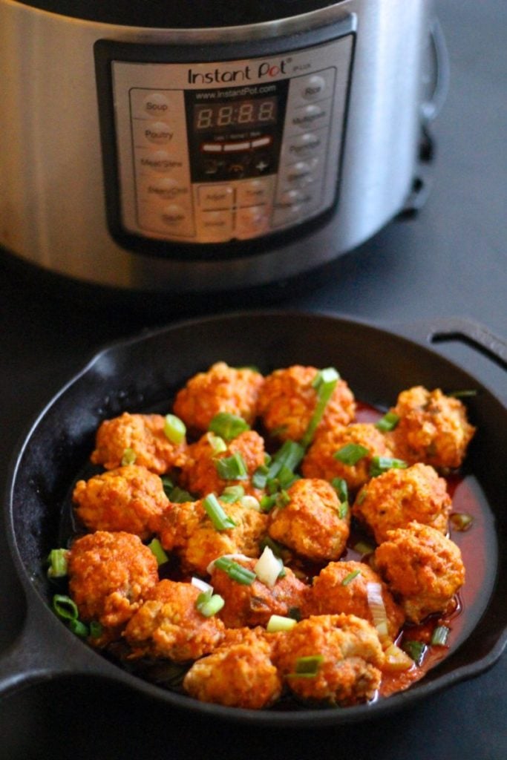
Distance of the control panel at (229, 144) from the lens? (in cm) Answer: 97
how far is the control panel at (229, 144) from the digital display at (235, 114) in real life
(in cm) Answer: 2
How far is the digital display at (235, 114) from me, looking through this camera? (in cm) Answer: 95
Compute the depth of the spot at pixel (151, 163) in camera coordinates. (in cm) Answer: 97
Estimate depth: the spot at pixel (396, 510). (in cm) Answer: 93
